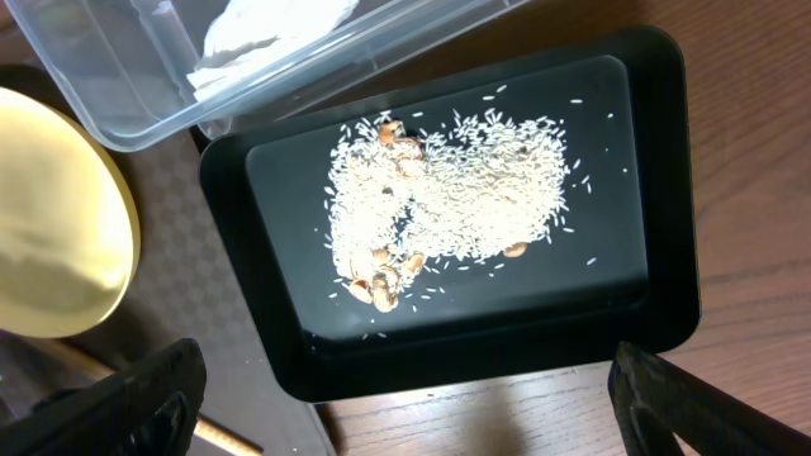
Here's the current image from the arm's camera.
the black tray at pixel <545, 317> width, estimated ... 7.5 inches.
